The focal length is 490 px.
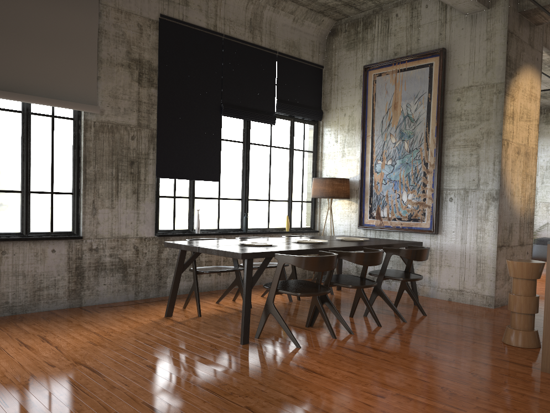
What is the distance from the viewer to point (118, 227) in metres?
7.27

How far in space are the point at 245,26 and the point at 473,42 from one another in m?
3.86

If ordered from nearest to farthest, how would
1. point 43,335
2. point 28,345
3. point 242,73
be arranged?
point 28,345, point 43,335, point 242,73

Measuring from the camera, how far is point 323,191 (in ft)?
30.3

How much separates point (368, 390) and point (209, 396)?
1.32 meters

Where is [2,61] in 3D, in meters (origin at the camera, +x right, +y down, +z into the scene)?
(-3.38, -1.79, 6.17)

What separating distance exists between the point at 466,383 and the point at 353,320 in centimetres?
234

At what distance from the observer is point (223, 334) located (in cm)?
567

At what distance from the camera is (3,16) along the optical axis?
617cm

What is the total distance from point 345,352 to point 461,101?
498 centimetres

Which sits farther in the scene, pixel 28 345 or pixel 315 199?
pixel 315 199

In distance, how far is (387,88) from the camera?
9078 millimetres

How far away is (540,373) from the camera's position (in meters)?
4.59

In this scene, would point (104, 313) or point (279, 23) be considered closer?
point (104, 313)

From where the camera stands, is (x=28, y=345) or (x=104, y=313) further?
(x=104, y=313)

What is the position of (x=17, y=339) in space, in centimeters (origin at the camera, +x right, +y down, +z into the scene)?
(-277, 143, 524)

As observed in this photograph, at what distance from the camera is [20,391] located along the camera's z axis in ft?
12.6

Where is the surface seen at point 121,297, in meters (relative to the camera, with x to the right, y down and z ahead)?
(-2.30, 1.36, 7.33)

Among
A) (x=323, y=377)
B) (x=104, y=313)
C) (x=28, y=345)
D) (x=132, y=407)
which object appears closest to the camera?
(x=132, y=407)

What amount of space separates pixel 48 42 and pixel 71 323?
365 centimetres

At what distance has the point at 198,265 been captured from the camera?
826 centimetres

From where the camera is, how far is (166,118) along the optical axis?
7.80 meters

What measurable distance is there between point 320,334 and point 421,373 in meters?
1.54
